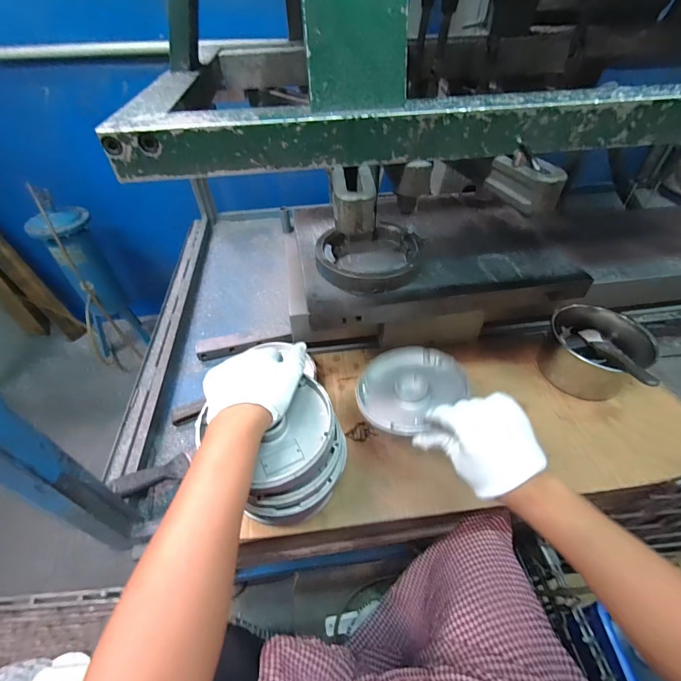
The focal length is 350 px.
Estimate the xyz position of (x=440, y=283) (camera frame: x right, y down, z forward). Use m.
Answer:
(0.147, -0.084, 0.517)

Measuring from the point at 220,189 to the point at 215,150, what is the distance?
131.6 centimetres

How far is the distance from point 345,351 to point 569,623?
2.210 feet

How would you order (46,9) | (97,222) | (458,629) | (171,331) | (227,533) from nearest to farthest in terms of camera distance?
(227,533) < (458,629) < (171,331) < (46,9) < (97,222)

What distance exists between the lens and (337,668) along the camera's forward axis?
446mm

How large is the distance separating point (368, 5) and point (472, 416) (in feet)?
1.146

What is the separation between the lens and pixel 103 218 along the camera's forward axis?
150.6 cm

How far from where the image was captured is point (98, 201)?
146.9 centimetres

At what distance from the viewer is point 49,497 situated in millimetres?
399

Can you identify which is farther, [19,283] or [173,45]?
[19,283]

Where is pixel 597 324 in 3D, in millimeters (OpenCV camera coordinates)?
(447, -28, 612)

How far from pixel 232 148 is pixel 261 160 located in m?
0.021

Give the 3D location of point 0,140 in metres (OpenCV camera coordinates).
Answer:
(-1.287, -0.755, 1.329)

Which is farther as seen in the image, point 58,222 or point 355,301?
point 58,222

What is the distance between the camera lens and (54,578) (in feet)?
3.445

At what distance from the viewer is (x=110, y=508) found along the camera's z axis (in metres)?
0.492

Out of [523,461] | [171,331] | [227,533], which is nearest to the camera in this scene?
[227,533]

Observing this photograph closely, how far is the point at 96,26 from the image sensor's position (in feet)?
3.806

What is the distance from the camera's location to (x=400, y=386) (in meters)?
0.461

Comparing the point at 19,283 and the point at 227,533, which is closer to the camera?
the point at 227,533

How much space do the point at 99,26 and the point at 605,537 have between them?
180.4 cm

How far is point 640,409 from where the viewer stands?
1.817 feet

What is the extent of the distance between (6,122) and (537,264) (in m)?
1.841
